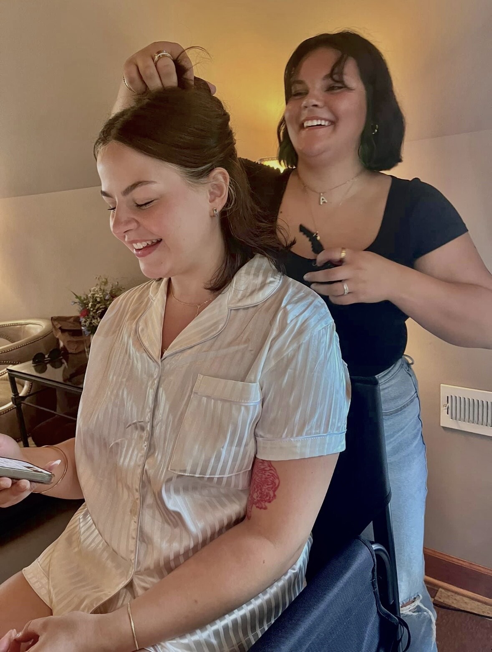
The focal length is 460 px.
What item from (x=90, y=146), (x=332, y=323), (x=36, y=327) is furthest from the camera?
(x=36, y=327)

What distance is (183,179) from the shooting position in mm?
817

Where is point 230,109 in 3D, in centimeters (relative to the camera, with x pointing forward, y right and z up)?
(121, -4, 56)

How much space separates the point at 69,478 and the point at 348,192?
828mm

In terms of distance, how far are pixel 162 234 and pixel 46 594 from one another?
2.30 feet

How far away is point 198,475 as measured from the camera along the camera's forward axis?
0.77m

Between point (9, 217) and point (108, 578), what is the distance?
6.81 ft

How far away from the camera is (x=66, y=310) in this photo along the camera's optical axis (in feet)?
7.57

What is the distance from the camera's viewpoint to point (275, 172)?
106 centimetres

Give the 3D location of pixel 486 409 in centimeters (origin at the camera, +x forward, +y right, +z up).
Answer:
(107, 56, -19)

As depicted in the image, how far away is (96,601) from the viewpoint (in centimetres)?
79

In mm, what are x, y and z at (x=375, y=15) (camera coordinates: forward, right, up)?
(963, 270, 645)

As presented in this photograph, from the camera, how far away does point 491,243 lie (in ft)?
3.16

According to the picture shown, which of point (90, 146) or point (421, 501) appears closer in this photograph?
point (421, 501)

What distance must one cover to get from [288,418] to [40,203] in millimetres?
1975

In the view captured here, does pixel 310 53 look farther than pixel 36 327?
No

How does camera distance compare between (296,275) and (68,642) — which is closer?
(68,642)

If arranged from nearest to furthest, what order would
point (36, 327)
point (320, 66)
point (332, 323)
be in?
point (332, 323), point (320, 66), point (36, 327)

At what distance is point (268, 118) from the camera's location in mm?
1104

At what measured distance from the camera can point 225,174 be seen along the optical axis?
2.84 ft

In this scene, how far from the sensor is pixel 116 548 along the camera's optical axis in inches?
32.6

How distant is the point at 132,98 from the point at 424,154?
615 millimetres

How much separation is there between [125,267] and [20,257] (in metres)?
0.75
